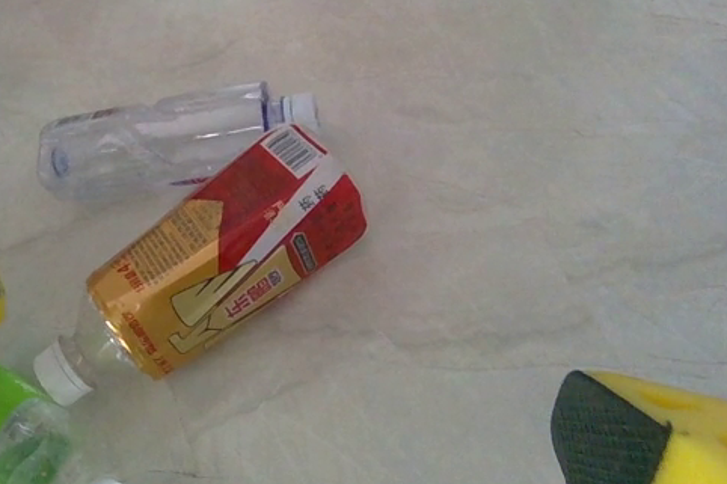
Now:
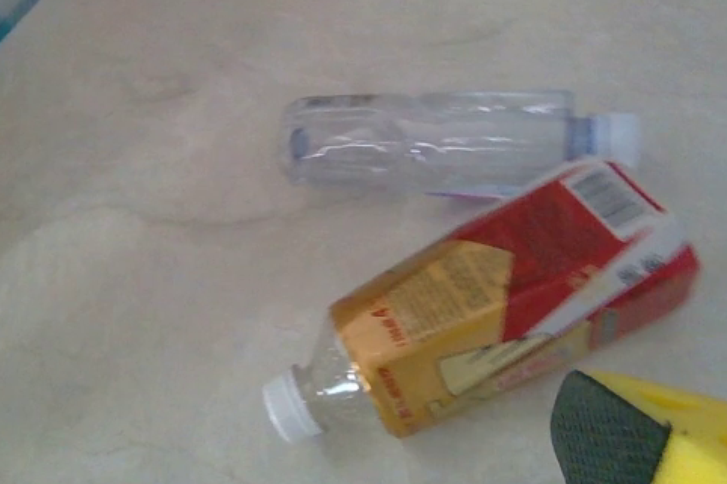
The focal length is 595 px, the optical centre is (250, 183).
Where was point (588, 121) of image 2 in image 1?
[281, 102]
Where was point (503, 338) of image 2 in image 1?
[220, 269]
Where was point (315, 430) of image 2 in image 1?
[85, 389]
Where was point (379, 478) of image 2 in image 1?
[155, 428]
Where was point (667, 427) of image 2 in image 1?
on the gripper
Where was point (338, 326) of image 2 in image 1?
[90, 287]
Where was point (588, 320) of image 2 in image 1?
[282, 244]
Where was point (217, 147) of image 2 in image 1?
out of view
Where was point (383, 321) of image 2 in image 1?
[126, 274]
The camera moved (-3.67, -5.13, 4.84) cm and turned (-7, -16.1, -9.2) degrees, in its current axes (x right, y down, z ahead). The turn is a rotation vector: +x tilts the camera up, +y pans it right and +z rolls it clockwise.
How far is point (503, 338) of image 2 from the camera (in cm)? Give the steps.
Same point in image 1: (220, 269)
Lens distortion: small
Without the rotation = (220, 269) rotated by (7, 16.1, 9.2) degrees = (381, 204)
Parallax in y = 204 - 338 = -134 px
Pixels from centre = 204 - 183 = 21 px
Depth = (focal length * move down - pixels from centre * move ahead) / parallax = (595 * (-5.13) - 21 * 4.84) / (-134) = (-3052.35 - 101.64) / (-134) = -3153.99 / (-134) = 23.5 cm
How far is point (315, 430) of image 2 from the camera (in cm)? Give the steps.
Same point in image 1: (85, 389)
Lens distortion: small
Without the rotation = (85, 389) rotated by (7, 16.1, 9.2) degrees = (235, 290)
Parallax in y = 290 - 430 = -140 px
Pixels from centre = 290 - 183 = 107 px
Depth = (focal length * move down - pixels from centre * move ahead) / parallax = (595 * (-5.13) - 107 * 4.84) / (-140) = (-3052.35 - 517.88) / (-140) = -3570.23 / (-140) = 25.5 cm
